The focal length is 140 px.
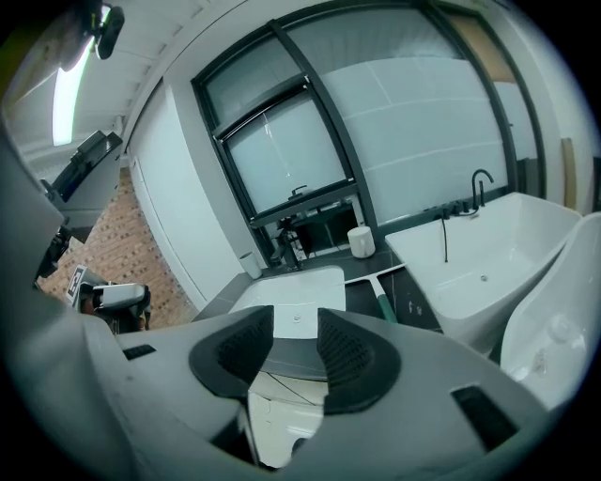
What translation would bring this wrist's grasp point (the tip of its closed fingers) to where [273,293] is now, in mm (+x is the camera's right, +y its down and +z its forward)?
(-99, 192, 477)

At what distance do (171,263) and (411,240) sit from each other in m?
2.39

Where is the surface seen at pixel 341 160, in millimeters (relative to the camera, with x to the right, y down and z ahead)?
(289, -516, 850)

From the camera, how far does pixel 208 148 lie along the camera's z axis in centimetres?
90.0

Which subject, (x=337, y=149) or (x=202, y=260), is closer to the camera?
(x=337, y=149)

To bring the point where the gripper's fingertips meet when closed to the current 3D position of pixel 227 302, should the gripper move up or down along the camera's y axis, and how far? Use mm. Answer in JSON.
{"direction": "down", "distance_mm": 231}

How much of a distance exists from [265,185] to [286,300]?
882 millimetres

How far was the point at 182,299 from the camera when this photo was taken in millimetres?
1485

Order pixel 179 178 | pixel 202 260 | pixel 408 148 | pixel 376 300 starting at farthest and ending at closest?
pixel 202 260
pixel 179 178
pixel 408 148
pixel 376 300

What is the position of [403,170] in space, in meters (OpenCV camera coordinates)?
(0.731, -0.464, 0.790)

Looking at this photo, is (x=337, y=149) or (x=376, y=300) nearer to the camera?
(x=376, y=300)

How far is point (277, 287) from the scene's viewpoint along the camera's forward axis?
1.931 feet

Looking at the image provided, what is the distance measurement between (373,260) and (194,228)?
122.4cm

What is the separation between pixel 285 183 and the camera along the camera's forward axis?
3.368ft

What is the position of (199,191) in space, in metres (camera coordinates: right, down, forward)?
(-0.681, -0.319, 0.834)

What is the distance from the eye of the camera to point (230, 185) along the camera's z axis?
1046 millimetres

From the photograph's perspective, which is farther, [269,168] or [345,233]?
[345,233]

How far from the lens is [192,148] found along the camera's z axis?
0.76 metres

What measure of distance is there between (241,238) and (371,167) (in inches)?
42.74

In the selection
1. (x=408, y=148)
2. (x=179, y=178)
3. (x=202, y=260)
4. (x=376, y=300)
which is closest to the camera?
(x=376, y=300)

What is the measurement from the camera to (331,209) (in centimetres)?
101.9

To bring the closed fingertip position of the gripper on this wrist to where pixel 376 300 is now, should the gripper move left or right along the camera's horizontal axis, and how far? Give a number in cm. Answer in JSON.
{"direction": "right", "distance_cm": 19.0}

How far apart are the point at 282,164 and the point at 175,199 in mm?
942

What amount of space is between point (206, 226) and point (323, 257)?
0.88m

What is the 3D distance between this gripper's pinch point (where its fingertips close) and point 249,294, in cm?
56.3

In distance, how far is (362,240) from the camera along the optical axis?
1.434ft

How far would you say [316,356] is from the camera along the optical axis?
0.23 m
